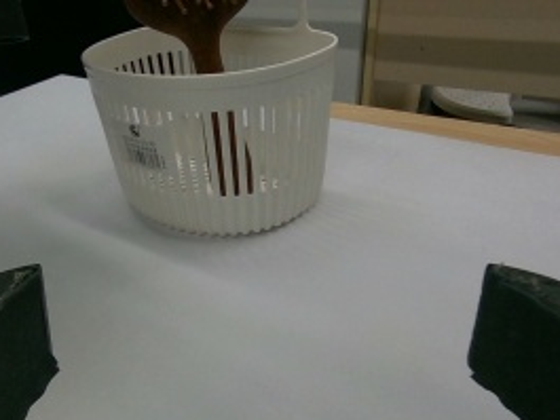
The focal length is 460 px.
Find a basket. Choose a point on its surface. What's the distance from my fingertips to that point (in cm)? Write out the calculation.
Where the fingertips would meet: pixel (255, 279), depth ≈ 11.2 cm
Basket: pixel (218, 136), depth ≈ 24.5 cm
Forward = object depth − fingertip depth = 24.5 − 11.2 = 13.3 cm
Right of the fingertips ≈ -0.9 cm
Down from the fingertips ≈ -6.9 cm
Straight-line distance = √(forward² + right² + down²) = √(13.3² + (-0.9)² + (-6.9)²) = 15.0 cm
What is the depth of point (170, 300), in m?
0.247
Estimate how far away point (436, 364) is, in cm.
19.7
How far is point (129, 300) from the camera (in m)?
0.250
